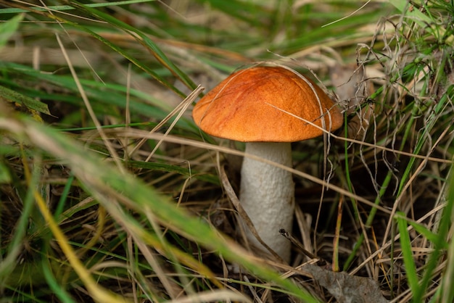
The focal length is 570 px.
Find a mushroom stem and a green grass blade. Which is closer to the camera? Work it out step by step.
Mushroom stem: pixel (269, 194), depth ≈ 33.6 cm
Green grass blade: pixel (407, 254), depth ≈ 25.5 cm
Comparison: 25.5 < 33.6
Answer: green grass blade
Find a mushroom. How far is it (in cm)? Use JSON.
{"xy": [267, 137], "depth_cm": 27.7}
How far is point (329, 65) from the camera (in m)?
0.452
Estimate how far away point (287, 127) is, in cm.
28.0
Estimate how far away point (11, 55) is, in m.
0.416
